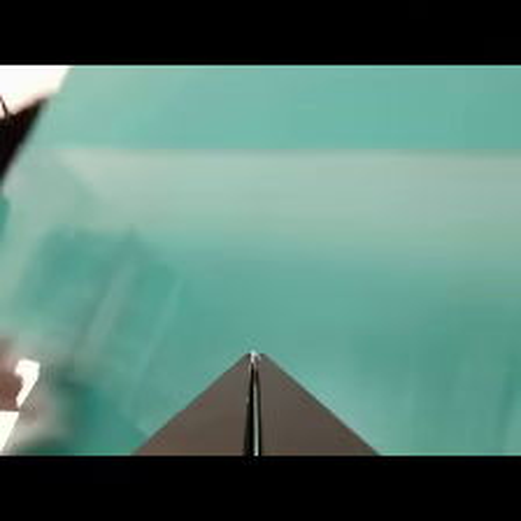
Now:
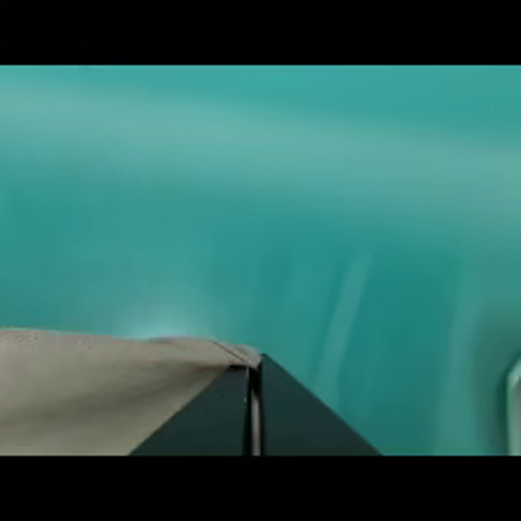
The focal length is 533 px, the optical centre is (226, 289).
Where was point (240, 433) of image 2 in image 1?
on the gripper
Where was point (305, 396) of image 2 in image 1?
on the gripper
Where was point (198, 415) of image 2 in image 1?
on the gripper
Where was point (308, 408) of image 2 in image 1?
on the gripper
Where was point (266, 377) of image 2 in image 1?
on the gripper
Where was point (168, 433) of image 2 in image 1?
on the gripper
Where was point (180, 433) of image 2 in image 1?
on the gripper
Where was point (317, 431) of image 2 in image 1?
on the gripper
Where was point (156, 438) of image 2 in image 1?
on the gripper
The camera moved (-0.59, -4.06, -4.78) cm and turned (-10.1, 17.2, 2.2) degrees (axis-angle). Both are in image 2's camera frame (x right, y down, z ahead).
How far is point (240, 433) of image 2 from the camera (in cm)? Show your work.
Same point in image 1: it moves with the camera, so can't triangulate
Depth by eye ≈ 11.2 cm
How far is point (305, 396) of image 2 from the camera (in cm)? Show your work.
Same point in image 1: it moves with the camera, so can't triangulate
Depth by eye ≈ 13.5 cm
